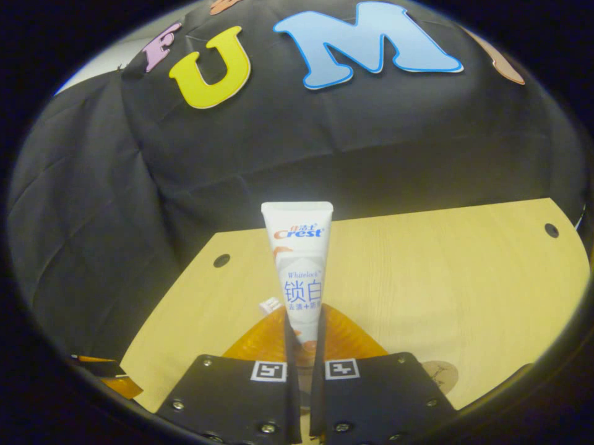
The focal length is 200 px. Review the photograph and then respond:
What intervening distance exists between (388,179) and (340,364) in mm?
415

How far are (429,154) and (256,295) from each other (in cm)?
47.3

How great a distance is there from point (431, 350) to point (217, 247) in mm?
605

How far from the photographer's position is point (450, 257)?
10.32 inches

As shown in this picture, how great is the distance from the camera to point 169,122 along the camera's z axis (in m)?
0.516

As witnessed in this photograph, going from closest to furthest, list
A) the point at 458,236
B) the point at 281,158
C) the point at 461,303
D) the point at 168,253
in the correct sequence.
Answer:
the point at 461,303 < the point at 458,236 < the point at 281,158 < the point at 168,253

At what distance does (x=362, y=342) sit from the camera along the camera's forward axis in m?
0.083

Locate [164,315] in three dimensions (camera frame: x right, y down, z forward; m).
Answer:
(-0.334, 0.259, 0.360)

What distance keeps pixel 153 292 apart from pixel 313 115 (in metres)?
0.999

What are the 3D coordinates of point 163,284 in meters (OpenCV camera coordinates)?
(-0.622, 0.318, 0.722)

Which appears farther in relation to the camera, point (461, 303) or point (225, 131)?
point (225, 131)

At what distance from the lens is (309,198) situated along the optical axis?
505mm

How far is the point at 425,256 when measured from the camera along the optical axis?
0.953 ft

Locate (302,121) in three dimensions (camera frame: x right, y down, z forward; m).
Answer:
(0.011, -0.255, 0.389)

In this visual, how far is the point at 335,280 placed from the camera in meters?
0.330

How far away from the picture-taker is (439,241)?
301 mm

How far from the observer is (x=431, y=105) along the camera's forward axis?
0.252 meters

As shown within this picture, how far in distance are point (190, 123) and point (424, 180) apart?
68.1 centimetres

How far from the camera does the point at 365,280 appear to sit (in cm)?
30.5

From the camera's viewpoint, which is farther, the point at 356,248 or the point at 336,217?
the point at 336,217

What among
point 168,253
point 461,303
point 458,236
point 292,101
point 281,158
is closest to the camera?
point 461,303

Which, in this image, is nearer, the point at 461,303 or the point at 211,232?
the point at 461,303

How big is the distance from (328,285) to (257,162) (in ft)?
1.270
